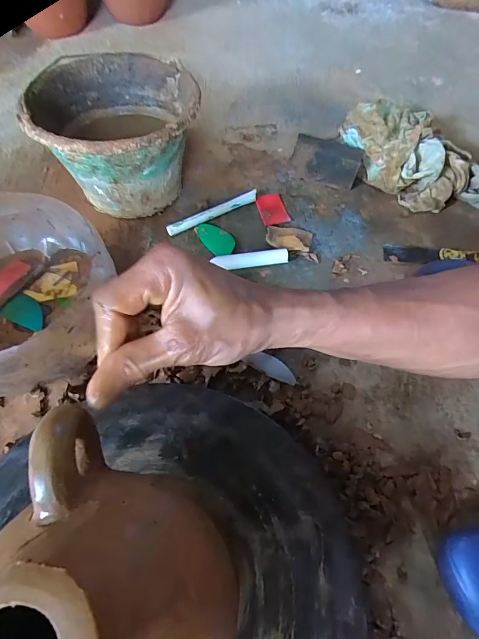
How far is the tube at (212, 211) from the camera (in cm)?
62.3
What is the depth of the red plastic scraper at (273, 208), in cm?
63.8
